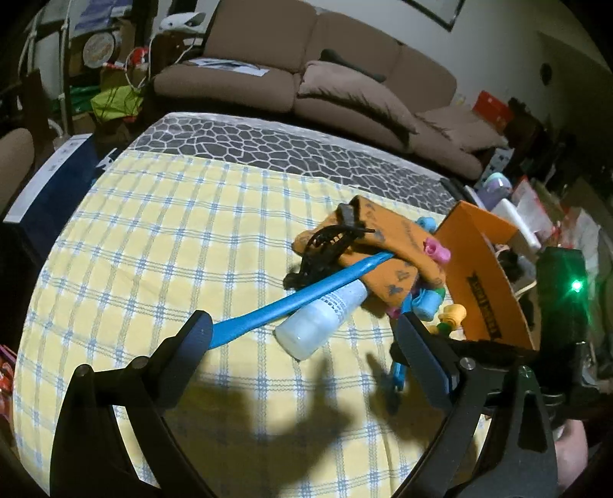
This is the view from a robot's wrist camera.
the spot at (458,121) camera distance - 1181mm
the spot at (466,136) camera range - 1102mm
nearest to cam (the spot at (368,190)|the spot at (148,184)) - the spot at (148,184)
